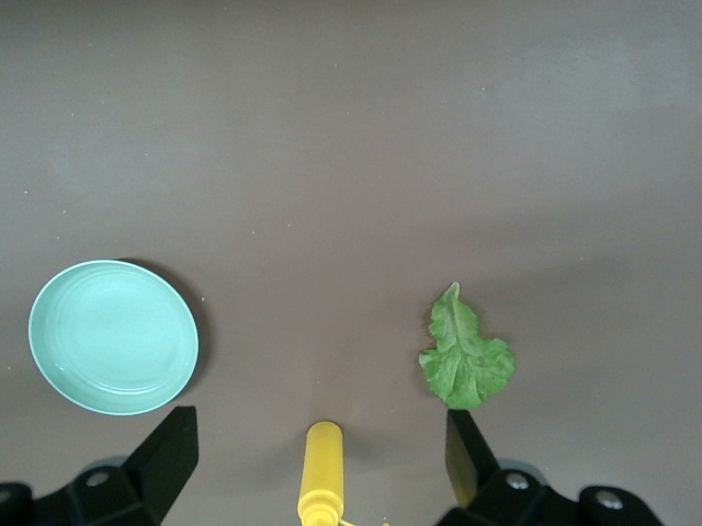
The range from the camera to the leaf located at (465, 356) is 546 mm.
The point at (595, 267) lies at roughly 541 mm from the camera.
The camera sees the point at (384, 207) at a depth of 514 mm.
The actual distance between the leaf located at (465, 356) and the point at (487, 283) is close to 99 mm.
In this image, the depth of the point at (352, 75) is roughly 481 mm.
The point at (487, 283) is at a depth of 539 mm.
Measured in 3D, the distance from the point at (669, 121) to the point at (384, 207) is 359 mm.
